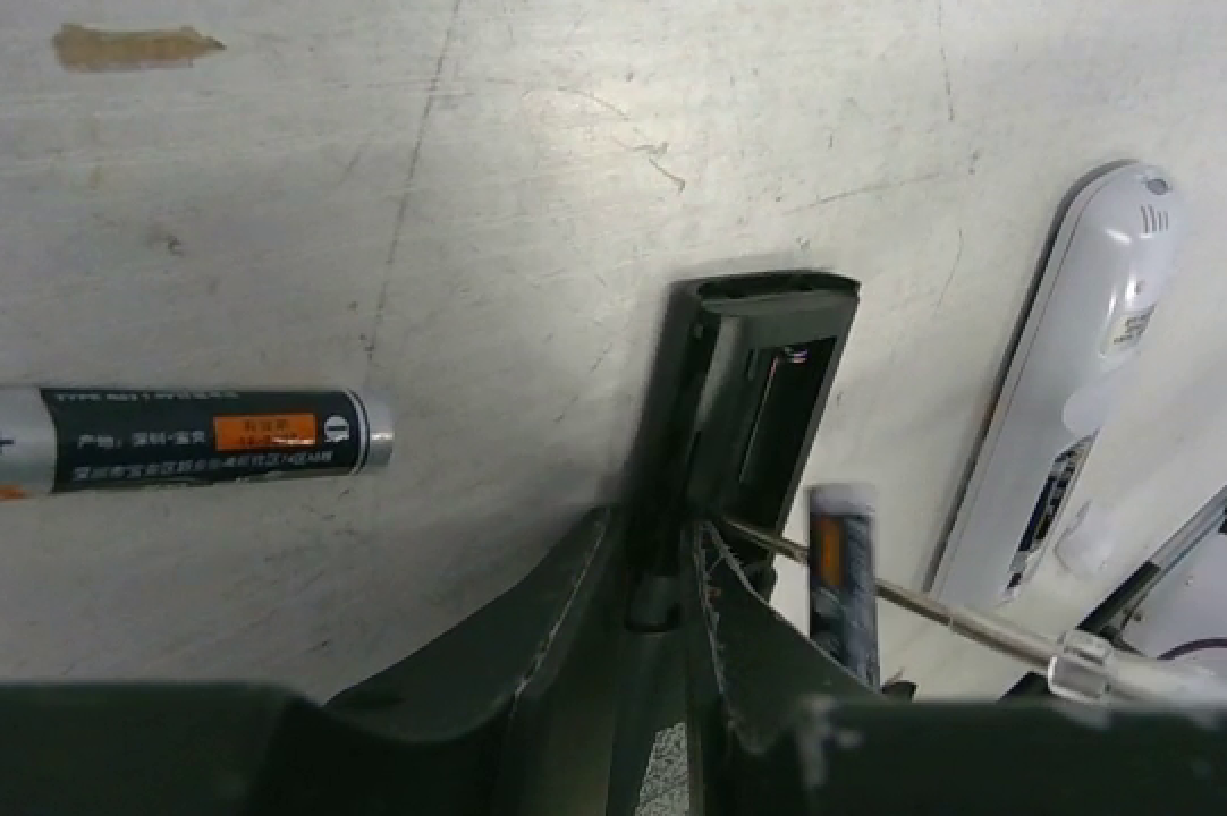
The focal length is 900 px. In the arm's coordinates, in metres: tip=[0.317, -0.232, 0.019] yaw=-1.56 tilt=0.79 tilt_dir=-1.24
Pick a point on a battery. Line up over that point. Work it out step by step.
Battery: at (32, 443)
Spot straight below the gripper: (650, 534)
Gap right in the image ≈ -0.070 m
Gap up in the image ≈ 0.059 m
Image right, in the arm's axes = (cos(yaw), sin(yaw)) = (cos(-1.56), sin(-1.56)) = (0.011, -1.000)
Image up, in the arm's axes = (-sin(yaw), cos(yaw)) = (1.000, 0.011)
Move = gap right · image right + gap up · image up = -0.070 · (0.011, -1.000) + 0.059 · (1.000, 0.011) = (0.058, 0.071) m
Target = tip + move = (0.317, -0.232) + (0.058, 0.071) = (0.375, -0.161) m
Length of the move = √(0.058² + 0.071²) = 0.092 m
Lined up already (within 0.02 m)? 0.092 ≥ 0.02, so no
